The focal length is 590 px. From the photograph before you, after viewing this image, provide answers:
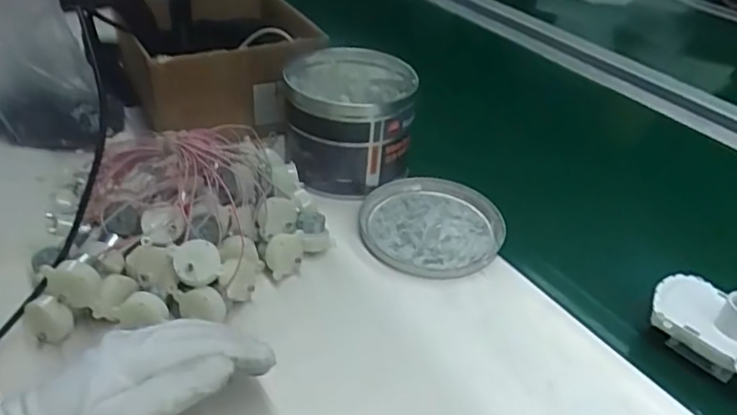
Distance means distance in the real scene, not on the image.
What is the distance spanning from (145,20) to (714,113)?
0.734 meters

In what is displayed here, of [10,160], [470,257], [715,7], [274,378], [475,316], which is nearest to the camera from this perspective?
[274,378]

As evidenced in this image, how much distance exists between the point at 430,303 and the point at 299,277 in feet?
0.356

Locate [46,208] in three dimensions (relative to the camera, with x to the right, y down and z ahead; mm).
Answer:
(-272, 1, 501)

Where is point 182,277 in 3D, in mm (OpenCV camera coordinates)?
(-132, 50, 423)

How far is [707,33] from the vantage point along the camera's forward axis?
1.277 metres

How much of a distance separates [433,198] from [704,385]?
27.5cm

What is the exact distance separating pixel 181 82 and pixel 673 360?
1.656 ft

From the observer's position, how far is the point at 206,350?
338mm

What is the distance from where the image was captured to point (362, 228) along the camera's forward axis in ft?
1.767

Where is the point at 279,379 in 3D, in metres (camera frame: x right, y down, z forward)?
(-0.060, 0.116, 0.399)

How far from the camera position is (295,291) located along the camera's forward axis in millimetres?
478

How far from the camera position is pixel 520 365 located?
42.9 cm

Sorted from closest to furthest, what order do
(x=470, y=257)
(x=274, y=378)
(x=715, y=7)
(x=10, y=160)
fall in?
(x=274, y=378) → (x=470, y=257) → (x=10, y=160) → (x=715, y=7)

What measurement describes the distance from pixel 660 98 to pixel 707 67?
61.5 centimetres

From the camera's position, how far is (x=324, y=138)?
1.771 ft

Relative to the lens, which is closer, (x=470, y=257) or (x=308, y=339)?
(x=308, y=339)

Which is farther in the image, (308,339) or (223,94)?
(223,94)

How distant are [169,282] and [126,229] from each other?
0.187 feet

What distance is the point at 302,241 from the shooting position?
1.622 ft

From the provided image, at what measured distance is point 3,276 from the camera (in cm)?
46.2

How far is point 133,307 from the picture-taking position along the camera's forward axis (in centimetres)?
41.2

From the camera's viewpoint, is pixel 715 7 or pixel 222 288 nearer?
pixel 222 288
